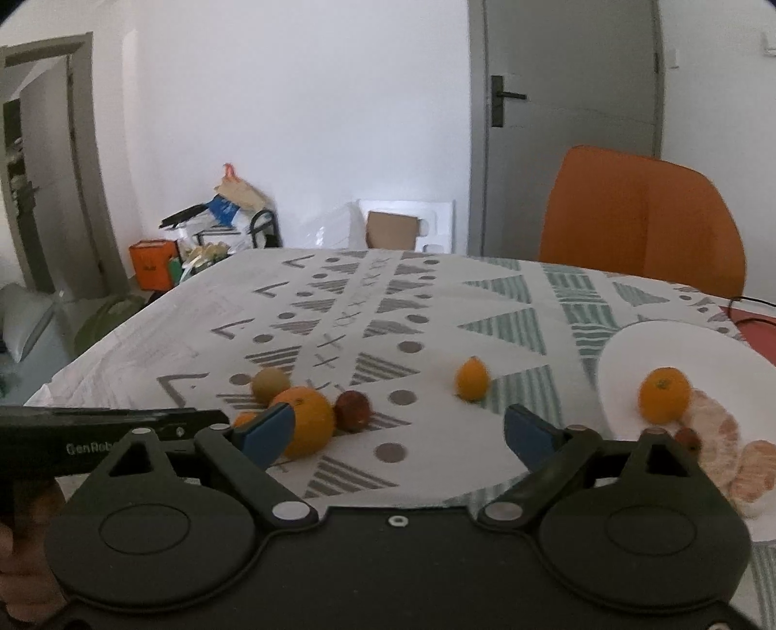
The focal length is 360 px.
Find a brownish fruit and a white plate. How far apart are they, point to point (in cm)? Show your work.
Brownish fruit: pixel (351, 407), depth ~ 21.5 cm
White plate: pixel (699, 344), depth ~ 22.4 cm
Difference in the image plane ~ 28.0 cm
Depth difference = 22.4 - 21.5 = 0.9 cm
Distance = sqrt(difference in the image plane**2 + depth difference**2) = sqrt(28.0**2 + 0.9**2) = 28.0 cm
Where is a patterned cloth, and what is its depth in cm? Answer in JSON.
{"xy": [383, 324], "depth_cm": 31.0}
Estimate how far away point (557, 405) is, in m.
0.226
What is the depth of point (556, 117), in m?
1.264
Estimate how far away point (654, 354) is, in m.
0.228
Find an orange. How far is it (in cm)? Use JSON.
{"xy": [667, 390], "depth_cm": 18.0}
